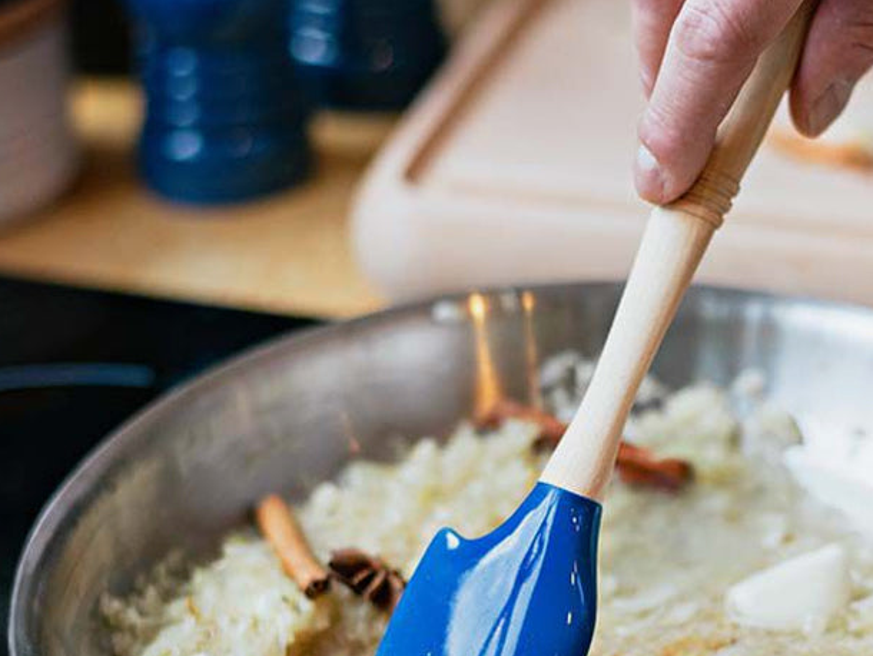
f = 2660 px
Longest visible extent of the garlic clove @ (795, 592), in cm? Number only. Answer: 3.1
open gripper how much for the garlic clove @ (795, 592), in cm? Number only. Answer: 1.7
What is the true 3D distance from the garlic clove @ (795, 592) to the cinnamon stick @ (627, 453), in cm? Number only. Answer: 7.6
